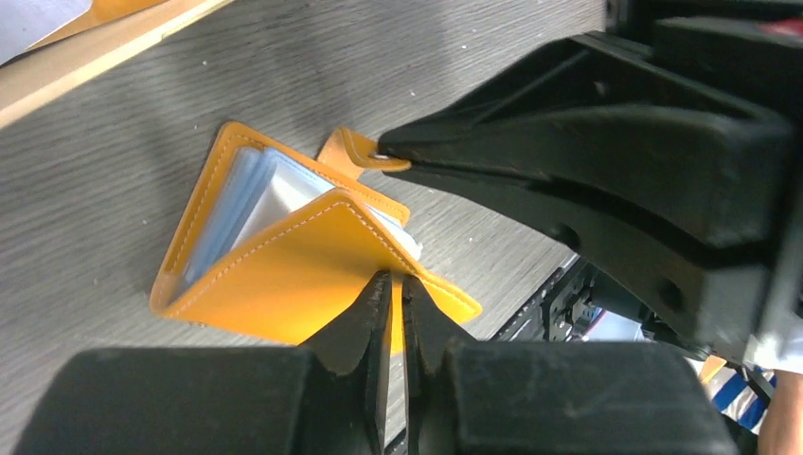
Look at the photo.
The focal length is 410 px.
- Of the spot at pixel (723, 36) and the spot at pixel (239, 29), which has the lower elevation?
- The spot at pixel (239, 29) is lower.
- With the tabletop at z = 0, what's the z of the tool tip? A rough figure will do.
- The tips are 5 centimeters up.
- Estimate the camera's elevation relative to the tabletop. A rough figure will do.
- It's 15 centimeters up.
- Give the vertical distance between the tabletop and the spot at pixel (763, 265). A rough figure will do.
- It's 15 centimeters up.
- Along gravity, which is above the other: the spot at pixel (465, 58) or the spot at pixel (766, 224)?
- It's the spot at pixel (766, 224).
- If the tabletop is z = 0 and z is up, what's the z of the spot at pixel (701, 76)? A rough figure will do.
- It's 13 centimeters up.
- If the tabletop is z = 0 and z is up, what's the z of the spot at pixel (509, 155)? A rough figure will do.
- Its height is 9 centimeters.
